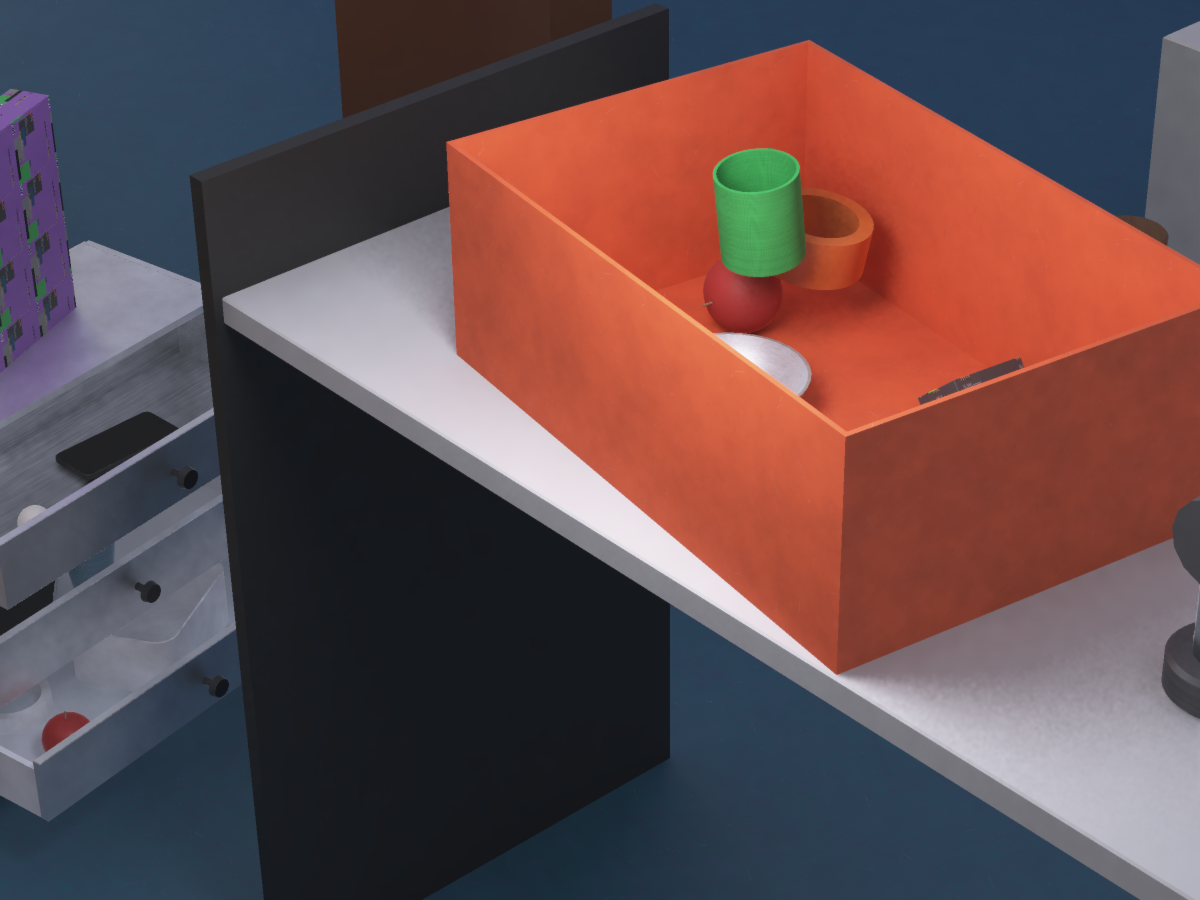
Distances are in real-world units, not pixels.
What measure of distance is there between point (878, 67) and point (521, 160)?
9.237ft

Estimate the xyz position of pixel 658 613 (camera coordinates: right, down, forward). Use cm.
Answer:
(7.1, 19.8, 339.5)

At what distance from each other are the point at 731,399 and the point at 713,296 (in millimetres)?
420

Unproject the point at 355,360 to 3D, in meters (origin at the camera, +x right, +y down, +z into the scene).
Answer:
(-0.229, -0.084, 2.626)

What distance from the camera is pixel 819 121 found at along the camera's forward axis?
8.895ft

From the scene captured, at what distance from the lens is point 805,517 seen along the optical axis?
7.115 feet

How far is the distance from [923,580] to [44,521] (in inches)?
49.79

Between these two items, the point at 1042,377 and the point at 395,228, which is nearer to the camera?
the point at 1042,377

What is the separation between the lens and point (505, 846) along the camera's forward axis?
3.375 metres

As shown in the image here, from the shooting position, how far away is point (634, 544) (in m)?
2.359

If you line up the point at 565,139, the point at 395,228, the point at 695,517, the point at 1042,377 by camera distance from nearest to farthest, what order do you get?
1. the point at 1042,377
2. the point at 695,517
3. the point at 565,139
4. the point at 395,228

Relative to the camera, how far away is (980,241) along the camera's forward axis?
8.345ft

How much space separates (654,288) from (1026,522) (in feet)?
1.968

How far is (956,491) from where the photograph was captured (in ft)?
7.149

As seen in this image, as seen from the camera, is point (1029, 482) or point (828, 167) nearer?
point (1029, 482)

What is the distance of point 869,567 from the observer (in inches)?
85.19

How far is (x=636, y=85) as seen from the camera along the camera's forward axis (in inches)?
118.27
